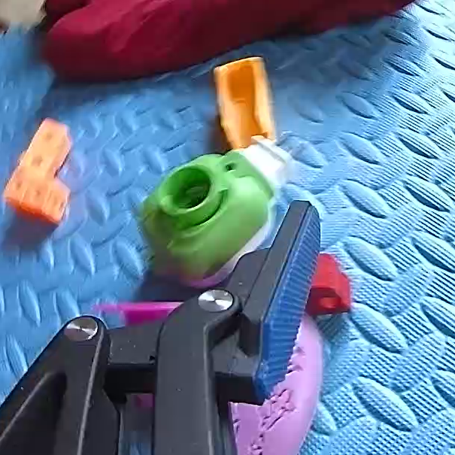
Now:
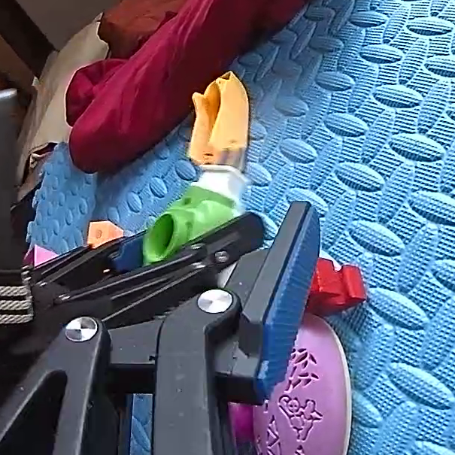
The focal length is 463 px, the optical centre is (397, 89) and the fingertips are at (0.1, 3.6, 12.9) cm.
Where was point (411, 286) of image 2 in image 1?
[396, 312]
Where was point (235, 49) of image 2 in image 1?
[265, 32]
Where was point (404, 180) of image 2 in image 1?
[410, 218]
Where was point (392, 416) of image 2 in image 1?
[348, 427]
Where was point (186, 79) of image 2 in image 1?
[204, 36]
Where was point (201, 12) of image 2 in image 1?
out of view
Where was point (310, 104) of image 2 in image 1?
[328, 115]
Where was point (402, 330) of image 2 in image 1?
[378, 349]
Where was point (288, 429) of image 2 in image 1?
[253, 413]
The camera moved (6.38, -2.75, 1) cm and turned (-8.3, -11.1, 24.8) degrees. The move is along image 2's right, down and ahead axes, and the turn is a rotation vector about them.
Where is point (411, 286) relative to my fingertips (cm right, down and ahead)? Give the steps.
Match in image 1: (396, 312)
Lens distortion: noticeable, but triangulation still works here
With the camera's turn undone = (396, 312) rotated by (8.3, 11.1, -24.8) degrees = (561, 204)
Disparity in x = 561 - 411 = 150 px
Pixels from centre = 561 - 397 = 164 px
Depth = (focal length * move right - pixels from centre * move ahead) / disparity = (463 * 6.38 - 164 * 1) / 150 = (2953.94 - 164) / 150 = 2789.94 / 150 = 18.6 cm
Right of the camera: about 0.6 cm
Down from the camera: about 8.4 cm
From the fingertips = (right, down, depth) - fingertips = (0.6, 8.4, 18.6) - (0.1, 3.6, 12.9) = (0.5, 4.8, 5.7) cm
If I closed now, would that point be between the fingertips? no
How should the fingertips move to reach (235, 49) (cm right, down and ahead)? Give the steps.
Match in image 1: (265, 32)
Lens distortion: small
With the camera's turn undone = (265, 32) rotated by (8.3, 11.1, -24.8) degrees = (328, 9)
Disparity in x = 328 - 235 = 93 px
Pixels from centre = 328 - 397 = -69 px
Depth = (focal length * move right - pixels from centre * move ahead) / disparity = (463 * 6.38 - (-69) * 1) / 93 = (2953.94 - (-69)) / 93 = 3022.94 / 93 = 32.5 cm
Right of the camera: about -11.9 cm
Down from the camera: about -3.0 cm
From the fingertips = (right, down, depth) - fingertips = (-11.9, -3.0, 32.5) - (0.1, 3.6, 12.9) = (-12.0, -6.6, 19.6) cm
If I closed now, would that point be between the fingertips? no
